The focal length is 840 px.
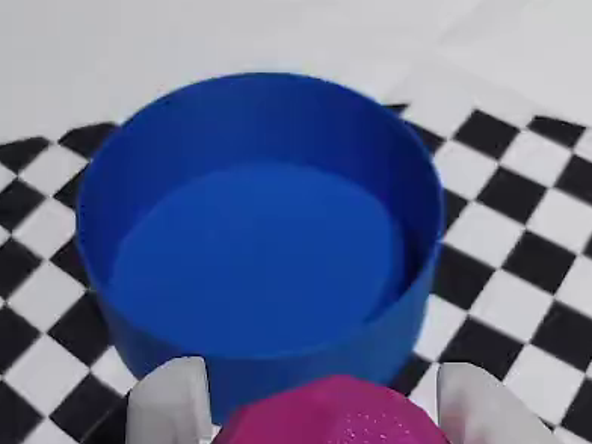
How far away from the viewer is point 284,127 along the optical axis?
0.893ft

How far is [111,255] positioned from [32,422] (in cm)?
6.0

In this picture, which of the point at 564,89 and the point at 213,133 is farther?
the point at 564,89

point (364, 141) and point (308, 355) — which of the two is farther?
point (364, 141)

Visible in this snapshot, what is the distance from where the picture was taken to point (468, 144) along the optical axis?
0.290m

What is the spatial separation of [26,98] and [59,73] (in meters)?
0.019

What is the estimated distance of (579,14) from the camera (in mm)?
341

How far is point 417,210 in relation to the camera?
0.247 m

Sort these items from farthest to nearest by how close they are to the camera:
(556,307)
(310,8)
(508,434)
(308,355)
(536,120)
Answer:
(310,8) > (536,120) > (556,307) > (308,355) > (508,434)

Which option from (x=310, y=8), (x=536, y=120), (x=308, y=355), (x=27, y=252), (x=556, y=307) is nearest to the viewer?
(x=308, y=355)

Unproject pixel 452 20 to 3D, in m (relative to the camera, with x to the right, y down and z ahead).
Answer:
(0.065, -0.086, 0.339)

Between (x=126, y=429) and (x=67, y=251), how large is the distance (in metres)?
0.180

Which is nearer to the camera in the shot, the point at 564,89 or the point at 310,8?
the point at 564,89

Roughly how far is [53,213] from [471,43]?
0.586ft

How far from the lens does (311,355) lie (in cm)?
19.6

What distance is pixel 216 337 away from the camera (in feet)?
0.793

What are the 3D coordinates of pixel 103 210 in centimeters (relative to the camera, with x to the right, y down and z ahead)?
(-5.8, -0.4, 24.4)

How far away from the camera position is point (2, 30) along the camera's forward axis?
1.162 feet

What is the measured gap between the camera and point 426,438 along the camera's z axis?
0.098 metres

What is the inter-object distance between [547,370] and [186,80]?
17.7 cm

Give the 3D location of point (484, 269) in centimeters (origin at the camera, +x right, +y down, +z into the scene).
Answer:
(5.9, 1.5, 25.5)

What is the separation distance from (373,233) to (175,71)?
11.4 centimetres

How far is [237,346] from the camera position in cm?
24.0
